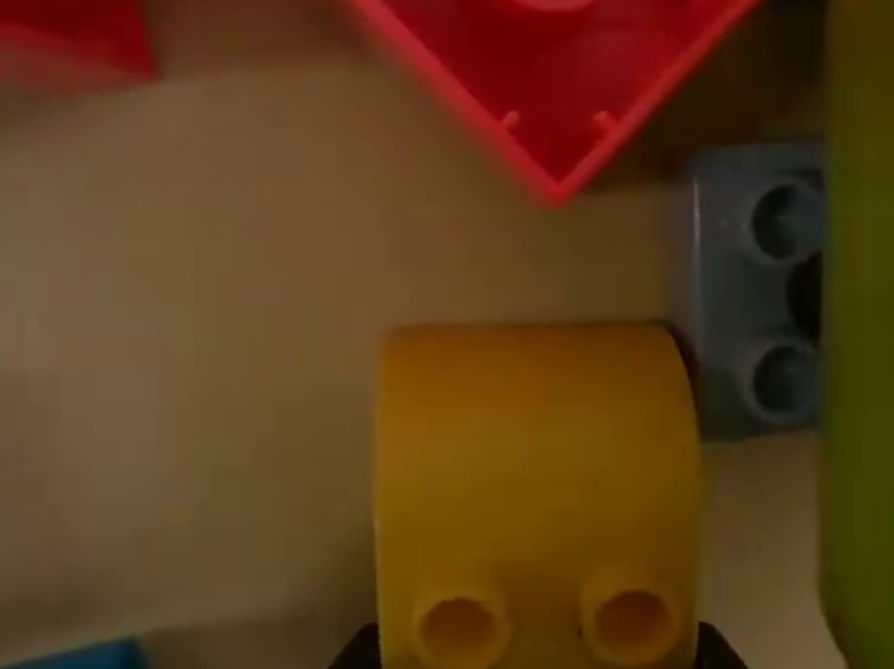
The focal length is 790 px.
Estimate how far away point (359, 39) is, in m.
0.084
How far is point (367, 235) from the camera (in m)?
0.089
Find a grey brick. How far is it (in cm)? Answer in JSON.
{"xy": [759, 290], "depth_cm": 8.3}
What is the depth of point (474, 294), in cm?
9.2
